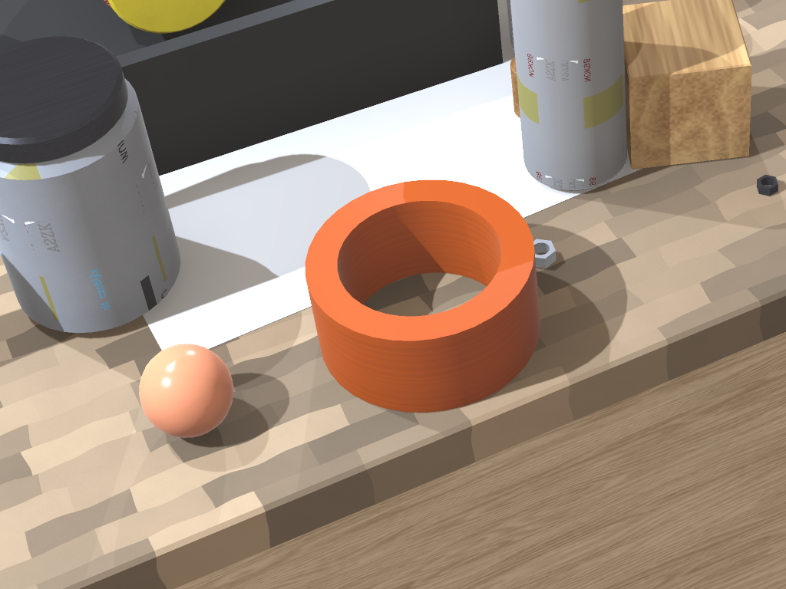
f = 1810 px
Between the block near (685, 83) and the spot at (627, 0), the object deeper in the scene is the spot at (627, 0).
The distance from the camera to the nut near (546, 249) is 35.0 inches.
The distance between the lens and the spot at (170, 258) is 35.0 inches.
